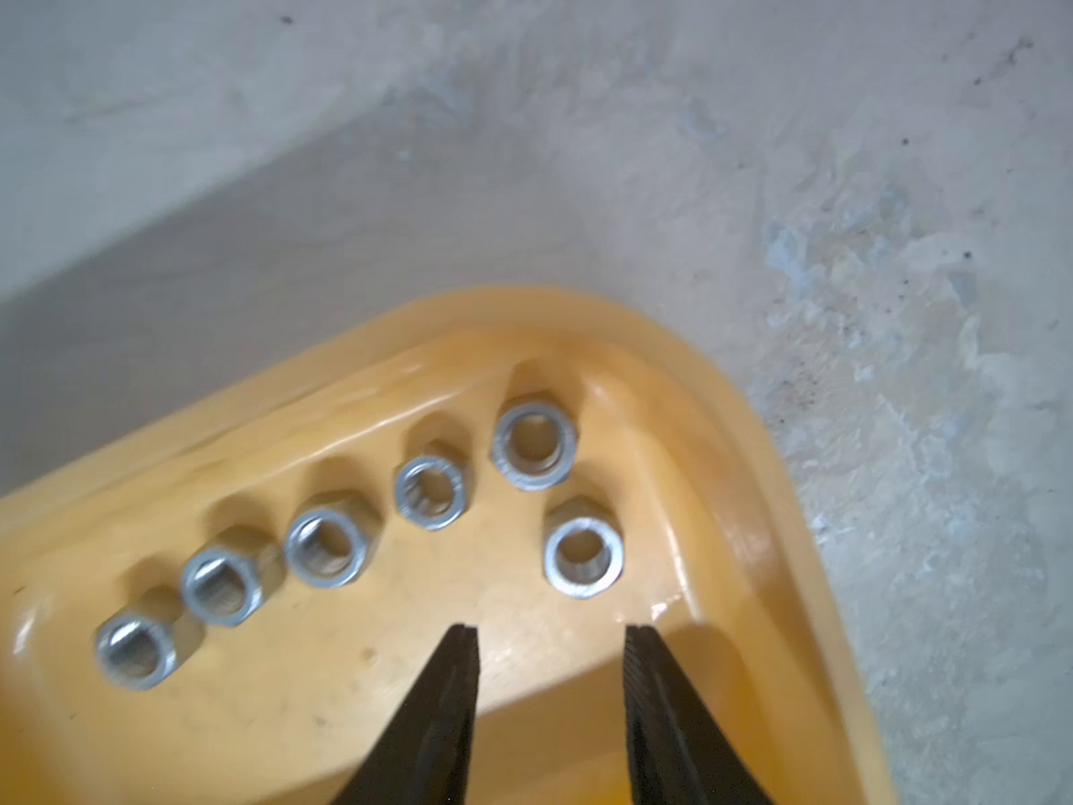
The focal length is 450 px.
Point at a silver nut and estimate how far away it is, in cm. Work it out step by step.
Pixel: (149, 638)
Endpoints: (122, 609), (171, 673)
Size in the image = √((171 − 122)² + (673 − 609)²) = 81 px
Physical size ≈ 2.4 cm
Depth = focal length × physical size ÷ size in the image = 450 × 2.4 ÷ 81 = 13.3 cm
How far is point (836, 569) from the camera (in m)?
0.150
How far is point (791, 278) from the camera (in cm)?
13.6
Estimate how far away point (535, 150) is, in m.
0.130
